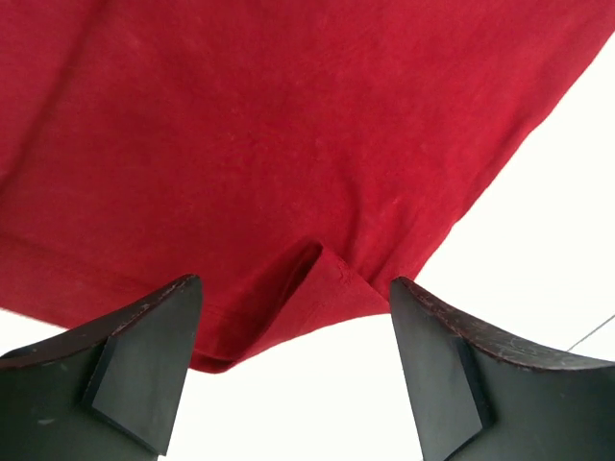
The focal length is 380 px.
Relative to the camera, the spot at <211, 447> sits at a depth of 9.3 inches.
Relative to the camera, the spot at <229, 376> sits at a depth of 8.5 inches.
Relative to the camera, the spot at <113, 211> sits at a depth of 6.1 inches.
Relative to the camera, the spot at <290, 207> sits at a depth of 7.0 inches.
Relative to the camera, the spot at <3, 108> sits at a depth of 4.9 inches.
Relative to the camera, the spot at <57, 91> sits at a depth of 5.1 inches.
